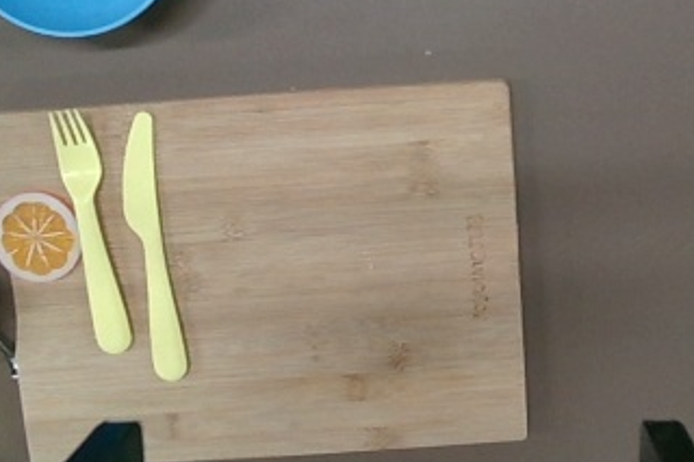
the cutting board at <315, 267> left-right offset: 2.9 in left.
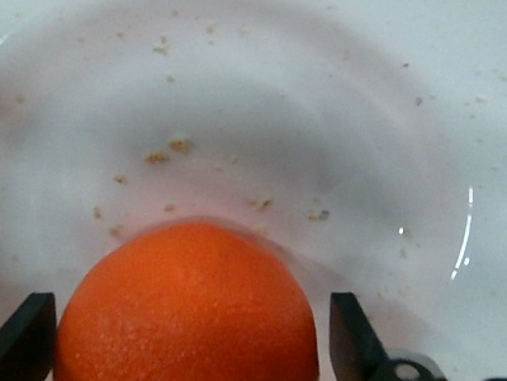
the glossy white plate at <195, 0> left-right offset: 0.1 in right.
